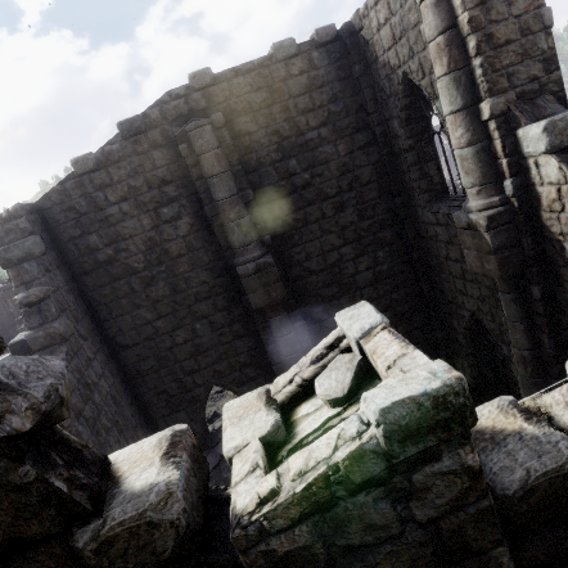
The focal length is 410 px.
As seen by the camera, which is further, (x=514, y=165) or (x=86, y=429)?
(x=86, y=429)

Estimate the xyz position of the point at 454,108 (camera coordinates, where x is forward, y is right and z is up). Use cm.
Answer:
(689, 289, 298)

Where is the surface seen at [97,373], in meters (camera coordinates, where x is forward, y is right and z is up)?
(10.24, -4.63, -2.20)

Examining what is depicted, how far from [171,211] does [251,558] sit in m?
9.92

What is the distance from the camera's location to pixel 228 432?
287 centimetres

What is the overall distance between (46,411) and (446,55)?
24.1 ft

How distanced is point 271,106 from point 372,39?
2.90 metres

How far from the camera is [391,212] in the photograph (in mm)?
11828

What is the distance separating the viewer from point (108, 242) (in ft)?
35.8

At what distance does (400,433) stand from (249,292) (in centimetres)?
914

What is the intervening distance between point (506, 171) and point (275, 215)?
609 cm

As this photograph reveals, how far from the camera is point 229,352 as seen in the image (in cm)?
1219

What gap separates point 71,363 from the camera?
9206 millimetres

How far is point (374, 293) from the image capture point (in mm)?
12353

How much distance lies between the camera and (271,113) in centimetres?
1077

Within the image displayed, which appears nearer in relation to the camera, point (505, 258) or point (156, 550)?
point (156, 550)

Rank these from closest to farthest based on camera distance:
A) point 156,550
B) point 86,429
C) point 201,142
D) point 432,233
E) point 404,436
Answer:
point 404,436 → point 156,550 → point 86,429 → point 201,142 → point 432,233

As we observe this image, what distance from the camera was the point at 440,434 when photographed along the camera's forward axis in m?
2.02

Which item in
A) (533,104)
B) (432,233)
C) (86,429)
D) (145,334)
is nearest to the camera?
(533,104)

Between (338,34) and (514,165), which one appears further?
(338,34)

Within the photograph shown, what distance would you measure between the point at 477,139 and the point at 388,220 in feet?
16.5

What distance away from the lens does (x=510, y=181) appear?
6773 mm

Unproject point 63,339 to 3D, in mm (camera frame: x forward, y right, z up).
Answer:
(9293, -4970, -1249)
